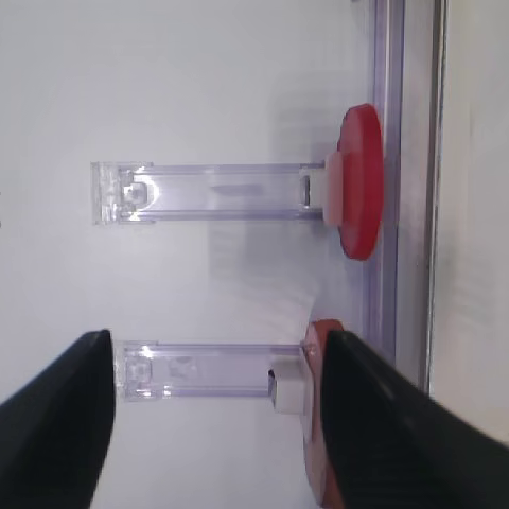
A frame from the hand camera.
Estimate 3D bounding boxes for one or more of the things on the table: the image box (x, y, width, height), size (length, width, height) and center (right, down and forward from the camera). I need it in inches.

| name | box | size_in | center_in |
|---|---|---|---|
| clear plastic tube with red cap | [91, 104, 293, 156] | [6.1, 2.8, 3.3] | [-0.8, -1.5, 10.9] |

